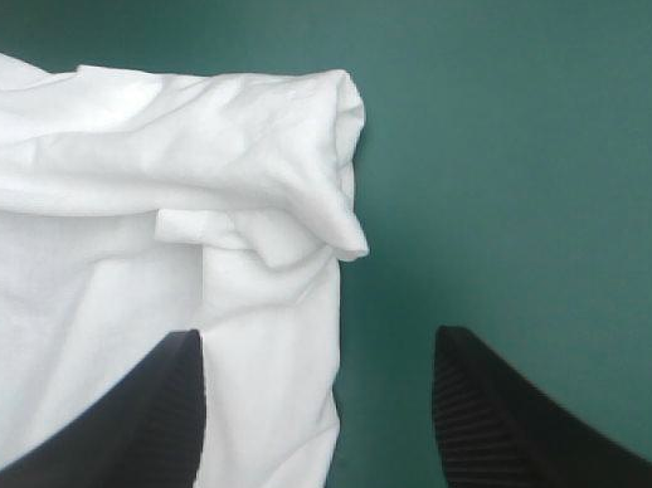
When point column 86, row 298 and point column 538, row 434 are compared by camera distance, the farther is point column 86, row 298.
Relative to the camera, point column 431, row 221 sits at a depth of 26.7 centimeters.
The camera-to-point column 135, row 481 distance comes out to 8.3 centimeters.
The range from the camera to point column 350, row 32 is 26.5 centimeters.
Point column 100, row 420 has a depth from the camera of 8.7 centimeters.
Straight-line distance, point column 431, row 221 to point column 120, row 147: 13.1 centimeters.
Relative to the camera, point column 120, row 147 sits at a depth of 23.7 centimeters.
